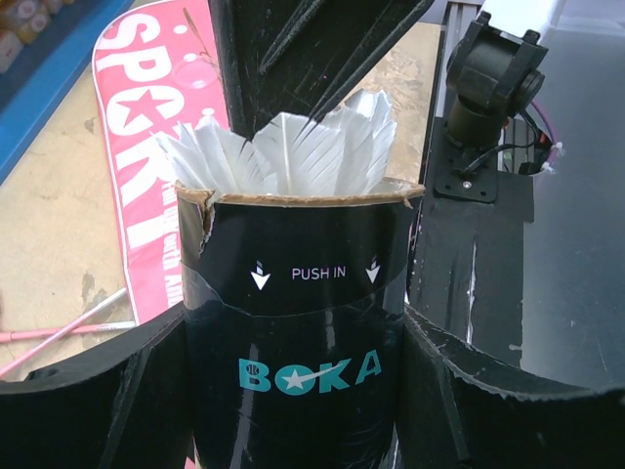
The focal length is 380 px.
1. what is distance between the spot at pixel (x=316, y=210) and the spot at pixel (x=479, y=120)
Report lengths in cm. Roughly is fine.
~41 cm.
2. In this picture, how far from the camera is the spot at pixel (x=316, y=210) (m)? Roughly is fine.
~0.08 m.
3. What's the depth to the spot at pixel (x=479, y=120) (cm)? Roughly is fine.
~42 cm.
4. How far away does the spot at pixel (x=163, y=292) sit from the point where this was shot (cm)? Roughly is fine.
~36 cm.
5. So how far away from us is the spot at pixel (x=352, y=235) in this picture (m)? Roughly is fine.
~0.08 m.
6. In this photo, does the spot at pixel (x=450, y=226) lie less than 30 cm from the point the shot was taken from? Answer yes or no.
No.
